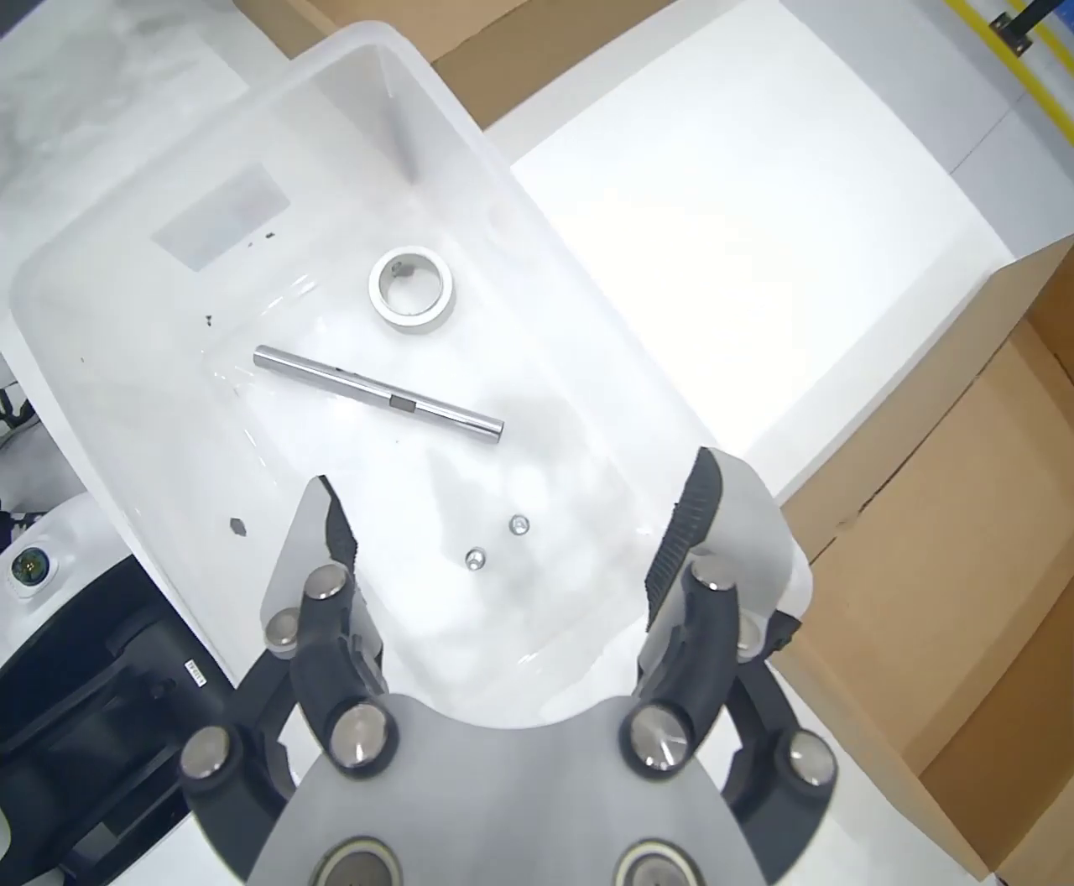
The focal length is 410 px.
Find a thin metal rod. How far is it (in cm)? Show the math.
Location: (377, 393)
Edge pixels: (253, 354), (501, 432)
Apparent size = √((501 - 253)² + (432 - 354)²) = 260 px
True size ≈ 15.3 cm
Distance = focal length · true size / apparent size = 410 · 15.3 / 260 = 24.1 cm
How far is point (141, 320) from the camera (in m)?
0.191
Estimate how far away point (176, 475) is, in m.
0.175
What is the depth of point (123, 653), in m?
0.494
